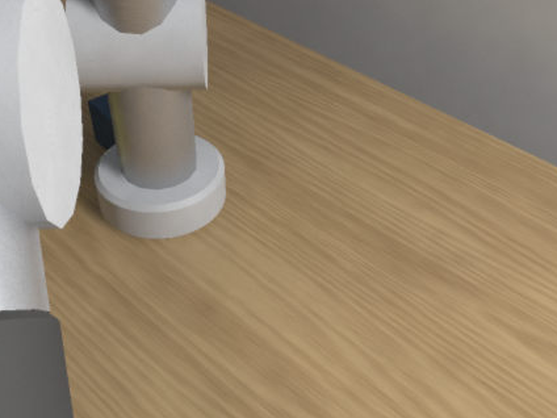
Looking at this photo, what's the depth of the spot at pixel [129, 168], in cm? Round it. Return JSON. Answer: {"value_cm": 55}
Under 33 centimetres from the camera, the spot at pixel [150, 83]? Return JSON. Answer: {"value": false}
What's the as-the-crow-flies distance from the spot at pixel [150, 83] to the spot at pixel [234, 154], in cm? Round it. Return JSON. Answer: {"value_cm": 17}
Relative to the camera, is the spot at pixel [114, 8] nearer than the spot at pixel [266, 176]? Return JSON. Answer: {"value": true}
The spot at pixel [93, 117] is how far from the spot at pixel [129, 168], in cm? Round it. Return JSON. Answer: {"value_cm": 11}
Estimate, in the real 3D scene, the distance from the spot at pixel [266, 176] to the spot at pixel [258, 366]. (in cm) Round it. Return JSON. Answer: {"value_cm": 19}
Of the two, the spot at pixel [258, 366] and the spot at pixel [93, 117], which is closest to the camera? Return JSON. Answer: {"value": "spot at pixel [258, 366]"}
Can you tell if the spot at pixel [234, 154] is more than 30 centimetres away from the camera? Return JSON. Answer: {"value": true}
